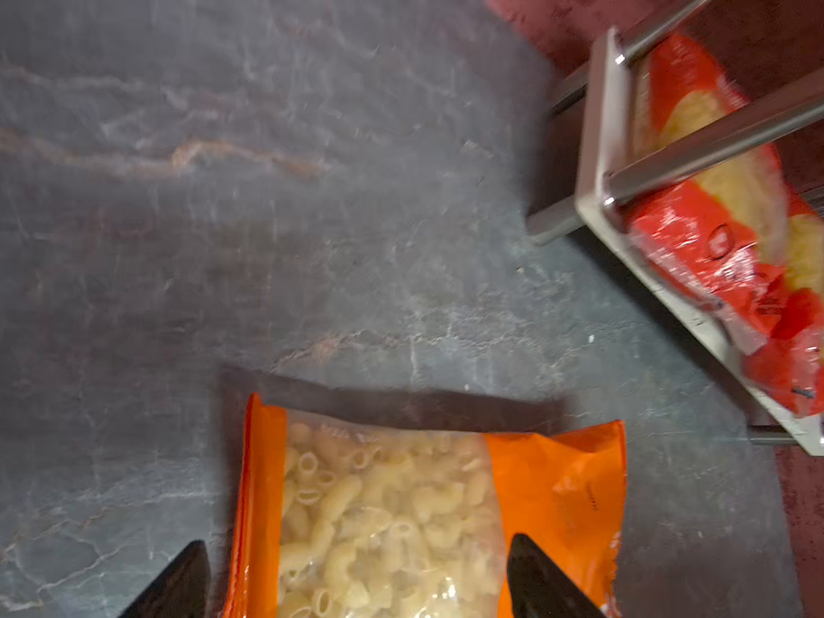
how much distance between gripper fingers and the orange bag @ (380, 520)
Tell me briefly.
Something like 0.074 metres.
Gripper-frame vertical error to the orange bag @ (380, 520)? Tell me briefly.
The gripper should go 0.051 metres down.
